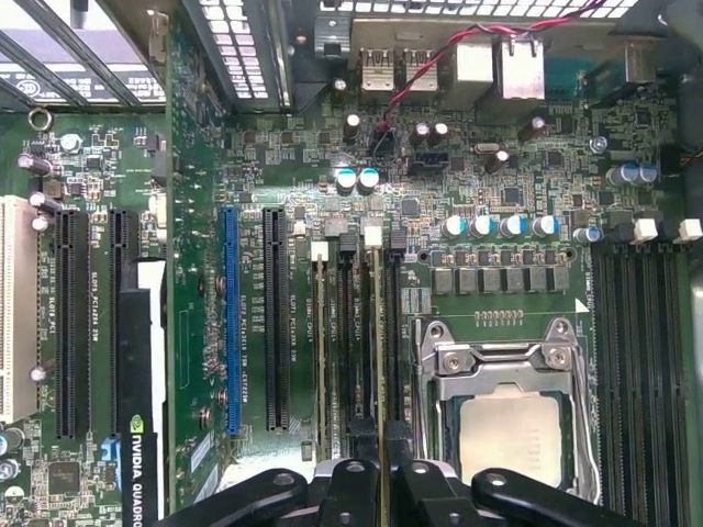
What's the z-distance of the motherboard near [287, 165] from the camera?
A) 0.100 meters
B) 0.346 meters
C) 0.186 meters
D) 0.643 meters
Answer: C
how far is it the point at [562, 401] to the motherboard near [287, 165]
A) 0.155 meters
B) 0.094 meters
Answer: A
what is distance of the processor socket near [508, 417] to the camera
A) 0.906 meters
B) 0.529 meters
C) 0.181 meters
D) 0.309 meters
Answer: C
How far does the camera sit from the point at [621, 478]?
A) 0.350 meters
B) 0.188 meters
Answer: B
